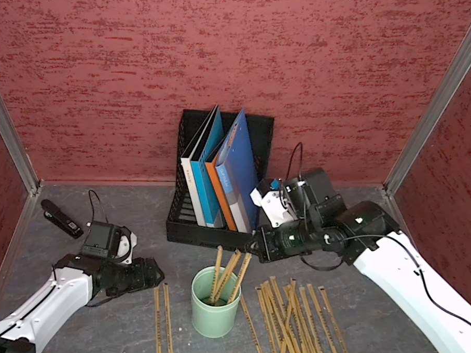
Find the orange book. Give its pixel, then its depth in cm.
(211, 166), 86.7 cm
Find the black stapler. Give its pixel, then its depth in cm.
(51, 211), 111.0 cm
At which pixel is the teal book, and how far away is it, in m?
(206, 179), 0.896 m
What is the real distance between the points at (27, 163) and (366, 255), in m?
1.05
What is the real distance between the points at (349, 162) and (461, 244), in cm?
39.0
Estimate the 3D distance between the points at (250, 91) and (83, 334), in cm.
75.0
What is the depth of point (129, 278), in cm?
78.1
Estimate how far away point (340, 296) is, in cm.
97.9
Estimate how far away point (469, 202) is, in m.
0.92
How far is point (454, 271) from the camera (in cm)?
97.7
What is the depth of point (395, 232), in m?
0.50
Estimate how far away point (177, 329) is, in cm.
92.2
